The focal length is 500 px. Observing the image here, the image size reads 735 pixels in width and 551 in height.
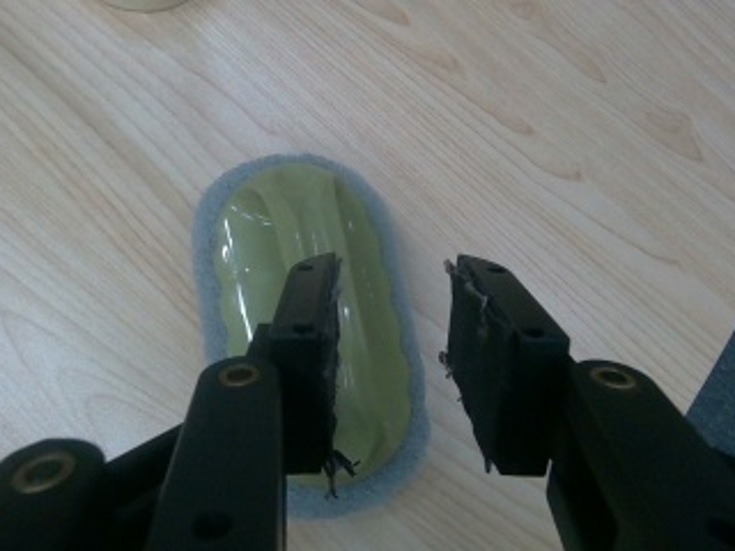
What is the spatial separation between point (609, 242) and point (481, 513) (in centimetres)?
14.3

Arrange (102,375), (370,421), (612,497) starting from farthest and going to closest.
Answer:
(102,375) > (370,421) > (612,497)

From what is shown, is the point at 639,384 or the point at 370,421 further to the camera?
the point at 370,421

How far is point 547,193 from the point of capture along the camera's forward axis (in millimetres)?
249

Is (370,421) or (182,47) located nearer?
(370,421)

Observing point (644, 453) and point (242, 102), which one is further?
point (242, 102)

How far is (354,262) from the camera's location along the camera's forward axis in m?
0.181

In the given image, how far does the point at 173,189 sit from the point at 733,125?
0.998 feet

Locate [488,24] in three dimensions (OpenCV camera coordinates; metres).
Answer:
(0.064, -0.133, 0.266)

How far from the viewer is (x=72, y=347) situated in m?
0.184

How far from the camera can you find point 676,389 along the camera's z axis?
24.1cm

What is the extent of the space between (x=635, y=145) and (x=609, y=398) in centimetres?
24.4

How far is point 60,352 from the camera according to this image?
7.19 inches

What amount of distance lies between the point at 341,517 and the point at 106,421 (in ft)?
0.315

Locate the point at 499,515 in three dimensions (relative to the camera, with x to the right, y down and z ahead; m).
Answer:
(0.054, 0.099, 0.208)

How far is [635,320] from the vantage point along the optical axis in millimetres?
244

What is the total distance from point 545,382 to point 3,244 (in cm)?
20.3

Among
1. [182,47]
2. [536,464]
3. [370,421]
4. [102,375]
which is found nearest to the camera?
[536,464]

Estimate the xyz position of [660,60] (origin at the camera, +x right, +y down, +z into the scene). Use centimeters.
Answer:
(16.6, -12.2, 28.8)

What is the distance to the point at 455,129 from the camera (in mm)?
246

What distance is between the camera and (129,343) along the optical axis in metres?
0.189

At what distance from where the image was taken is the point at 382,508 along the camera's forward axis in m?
0.198

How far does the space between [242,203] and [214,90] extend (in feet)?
0.260
